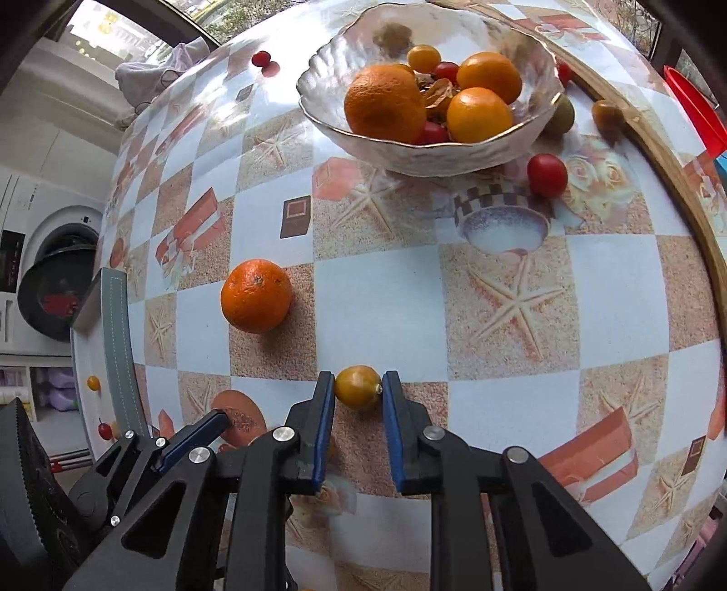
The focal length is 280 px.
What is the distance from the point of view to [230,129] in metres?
0.193

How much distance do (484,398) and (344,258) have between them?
9.7 centimetres

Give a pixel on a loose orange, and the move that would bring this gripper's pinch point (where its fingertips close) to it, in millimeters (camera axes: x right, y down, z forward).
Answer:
(256, 296), offset (-48, -43, -4)

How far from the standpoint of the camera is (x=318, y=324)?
145 millimetres

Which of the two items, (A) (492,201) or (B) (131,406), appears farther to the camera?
(B) (131,406)

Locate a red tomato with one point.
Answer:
[546,175]

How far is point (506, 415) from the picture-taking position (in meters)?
0.108

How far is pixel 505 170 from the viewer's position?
4.52 inches

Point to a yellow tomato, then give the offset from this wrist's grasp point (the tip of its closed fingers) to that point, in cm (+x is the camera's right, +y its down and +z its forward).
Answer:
(358, 387), offset (0.0, -0.4, -1.4)

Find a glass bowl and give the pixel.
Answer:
(536, 55)

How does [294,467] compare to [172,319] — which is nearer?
[294,467]

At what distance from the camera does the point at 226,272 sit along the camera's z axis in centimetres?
17.4

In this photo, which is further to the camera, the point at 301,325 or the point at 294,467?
the point at 301,325

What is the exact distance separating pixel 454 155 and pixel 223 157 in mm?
193

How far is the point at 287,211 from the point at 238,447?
0.515ft

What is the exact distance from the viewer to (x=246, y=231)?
17.0 cm

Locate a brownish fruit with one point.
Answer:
(608, 116)

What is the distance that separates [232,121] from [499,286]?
252 mm

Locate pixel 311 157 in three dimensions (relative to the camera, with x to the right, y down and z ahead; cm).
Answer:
(-2.9, -9.7, 15.6)

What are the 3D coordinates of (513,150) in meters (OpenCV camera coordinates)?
(0.065, -0.066, 0.088)

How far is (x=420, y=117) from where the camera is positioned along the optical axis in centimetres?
9.0

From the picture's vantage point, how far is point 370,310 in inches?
5.34
